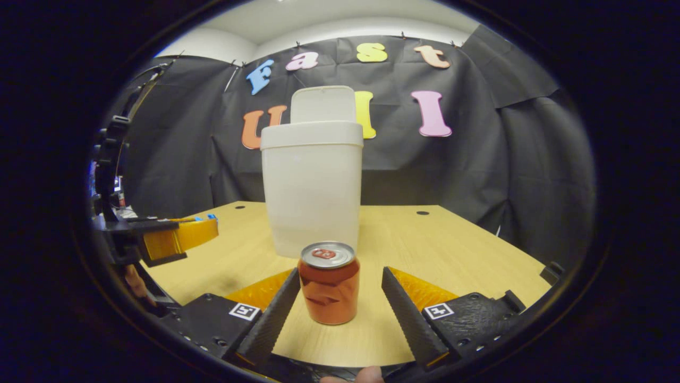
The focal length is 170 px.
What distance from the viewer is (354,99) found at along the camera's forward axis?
0.419m

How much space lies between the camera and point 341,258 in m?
0.150

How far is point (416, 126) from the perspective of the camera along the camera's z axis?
679 millimetres

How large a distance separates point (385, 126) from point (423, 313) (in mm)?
816

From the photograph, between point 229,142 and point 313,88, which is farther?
point 229,142

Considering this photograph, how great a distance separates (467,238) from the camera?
0.369 metres

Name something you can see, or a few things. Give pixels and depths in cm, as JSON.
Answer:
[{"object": "black cloth wall", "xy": [478, 160], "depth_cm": 62.8}, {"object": "desktop", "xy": [451, 255], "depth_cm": 30.2}, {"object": "bin", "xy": [312, 186], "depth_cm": 30.2}, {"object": "pop can", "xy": [329, 283], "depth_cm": 13.4}]

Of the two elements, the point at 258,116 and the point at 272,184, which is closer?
the point at 272,184

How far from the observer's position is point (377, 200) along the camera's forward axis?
2.644 feet

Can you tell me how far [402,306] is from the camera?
3.34 inches

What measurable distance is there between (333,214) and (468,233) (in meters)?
0.418

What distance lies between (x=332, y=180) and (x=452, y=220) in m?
0.501

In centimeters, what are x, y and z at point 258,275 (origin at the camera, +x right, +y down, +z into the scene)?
(-15.9, 16.7, 26.0)

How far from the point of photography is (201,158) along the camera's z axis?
0.830 meters

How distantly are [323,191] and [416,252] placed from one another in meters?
0.260

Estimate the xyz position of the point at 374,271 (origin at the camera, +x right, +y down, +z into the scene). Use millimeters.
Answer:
(61, 157, 288)

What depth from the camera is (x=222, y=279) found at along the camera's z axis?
225 mm
